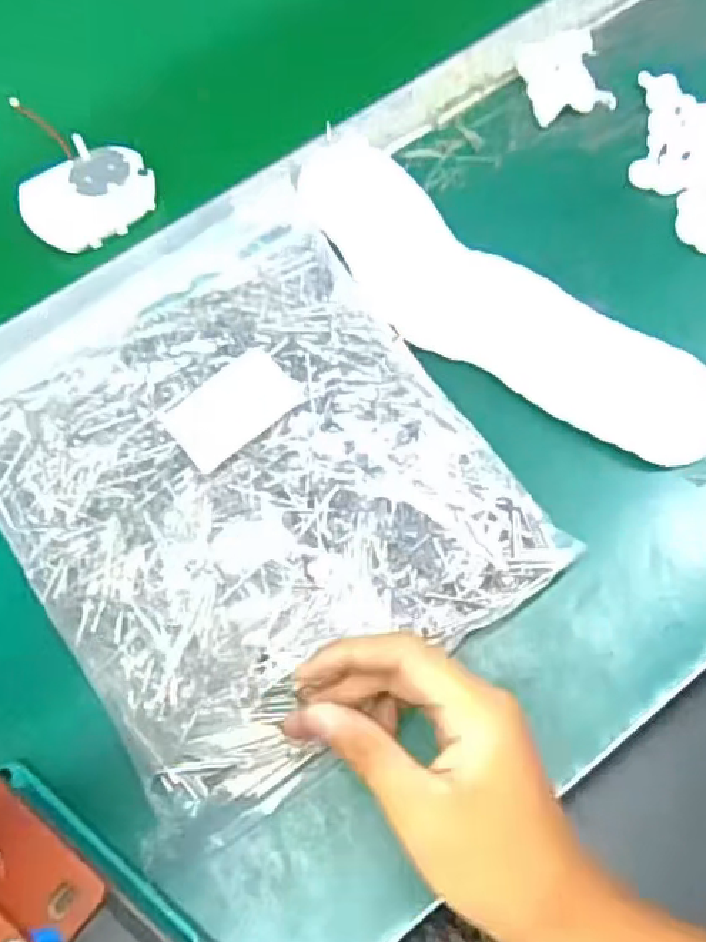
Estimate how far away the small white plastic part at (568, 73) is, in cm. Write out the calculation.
Endpoints: (556, 33), (586, 114)
True size ~ 5.6 cm
Size in pixels = sqrt((586 - 556)**2 + (114 - 33)**2) = 86 px
Focal length ~ 870 px
Distance from the camera = focal length * true size / size in pixels = 870 * 5.6 / 86 = 56.7 cm
